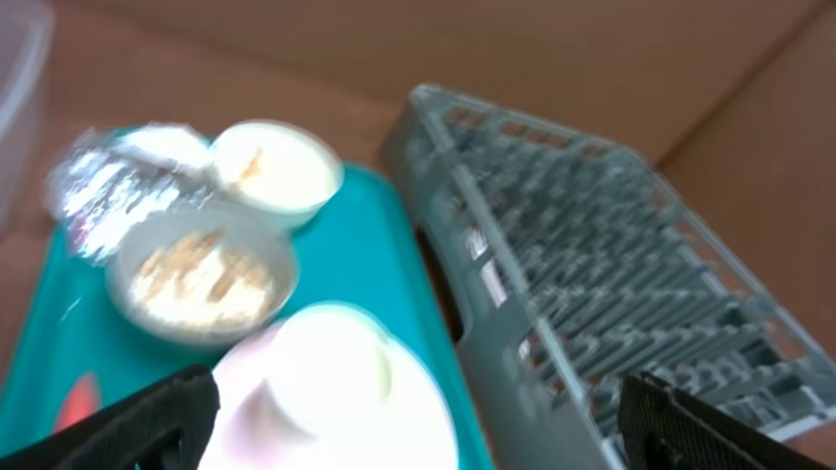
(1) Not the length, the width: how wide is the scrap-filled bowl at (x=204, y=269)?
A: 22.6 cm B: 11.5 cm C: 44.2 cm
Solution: B
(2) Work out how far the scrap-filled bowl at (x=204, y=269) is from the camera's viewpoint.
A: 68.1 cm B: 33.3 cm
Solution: B
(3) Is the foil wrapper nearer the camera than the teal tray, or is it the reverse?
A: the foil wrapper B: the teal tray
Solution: A
